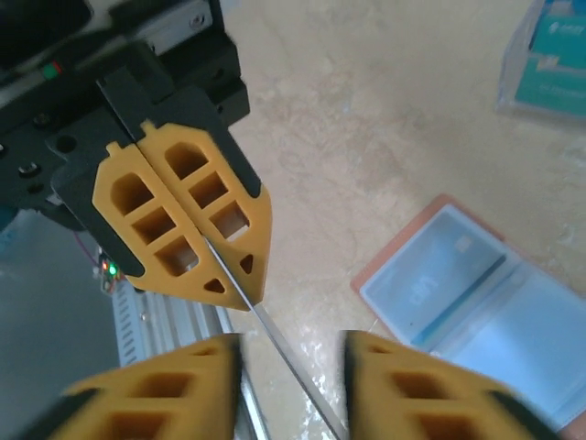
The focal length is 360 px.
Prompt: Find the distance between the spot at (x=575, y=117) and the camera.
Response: I'd estimate 24.6 centimeters.

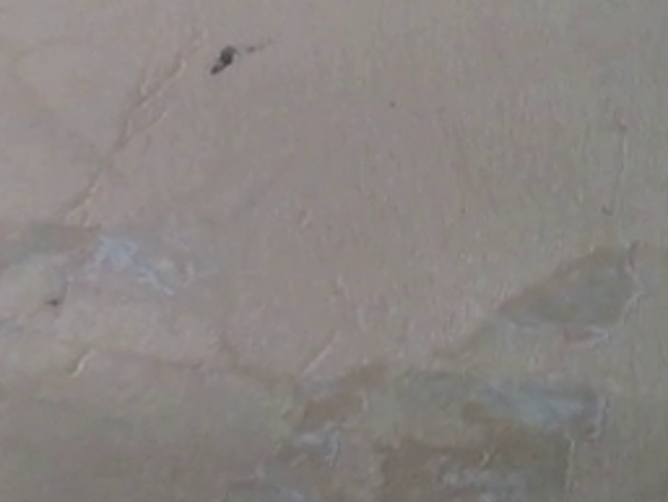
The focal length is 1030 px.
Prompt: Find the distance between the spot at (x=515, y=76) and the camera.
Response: I'd estimate 22.1 centimeters.

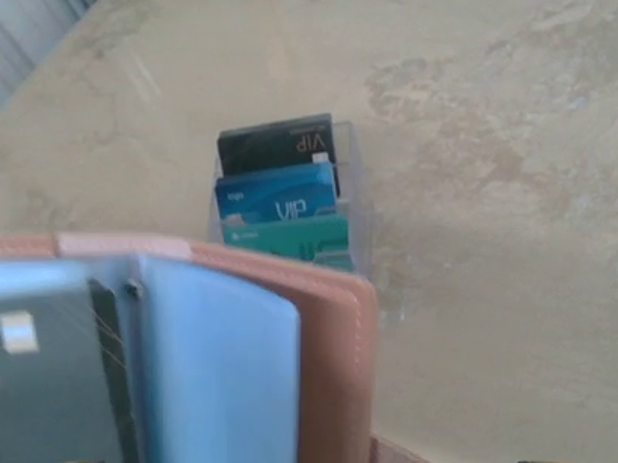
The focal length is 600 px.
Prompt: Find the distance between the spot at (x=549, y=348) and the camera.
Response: I'd estimate 34.6 centimeters.

